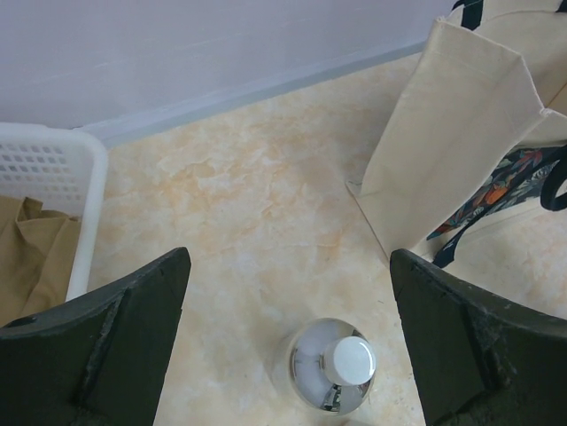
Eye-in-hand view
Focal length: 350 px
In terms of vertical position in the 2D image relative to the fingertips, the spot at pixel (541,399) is further down.
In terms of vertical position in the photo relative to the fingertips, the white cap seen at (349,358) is further down.
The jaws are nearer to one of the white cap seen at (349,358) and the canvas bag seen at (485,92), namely the white cap.
